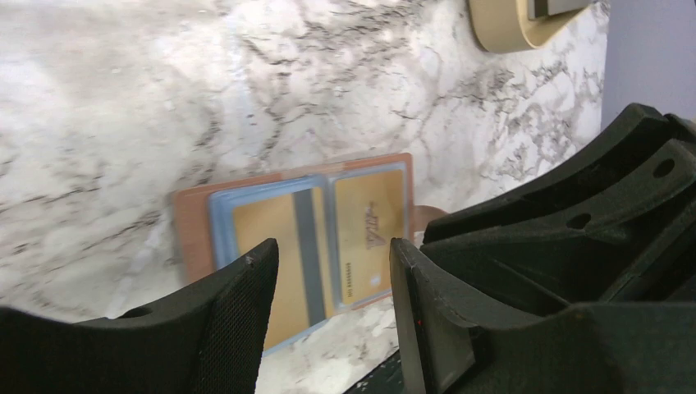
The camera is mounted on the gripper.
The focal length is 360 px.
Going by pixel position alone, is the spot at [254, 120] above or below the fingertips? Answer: Above.
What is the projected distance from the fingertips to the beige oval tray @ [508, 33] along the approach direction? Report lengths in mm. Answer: Roughly 204mm.
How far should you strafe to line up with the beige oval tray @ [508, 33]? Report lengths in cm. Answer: Right 13.5cm.
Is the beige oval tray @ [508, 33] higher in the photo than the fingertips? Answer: Yes.
